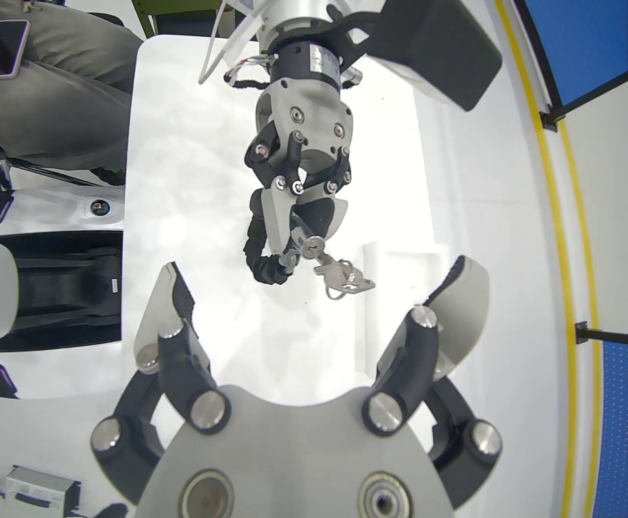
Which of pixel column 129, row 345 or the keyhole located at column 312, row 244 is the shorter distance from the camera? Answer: the keyhole located at column 312, row 244
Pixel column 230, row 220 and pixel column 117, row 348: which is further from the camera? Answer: pixel column 117, row 348
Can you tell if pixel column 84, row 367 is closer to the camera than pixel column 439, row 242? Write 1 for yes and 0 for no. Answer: 1
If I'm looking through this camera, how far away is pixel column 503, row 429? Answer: 117.9 cm
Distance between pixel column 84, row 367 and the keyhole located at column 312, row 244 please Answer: 77.8 cm
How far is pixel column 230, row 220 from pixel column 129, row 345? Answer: 26.5 cm
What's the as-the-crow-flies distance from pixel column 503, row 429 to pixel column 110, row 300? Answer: 197.2 cm
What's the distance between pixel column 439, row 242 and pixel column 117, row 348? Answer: 140.5 cm
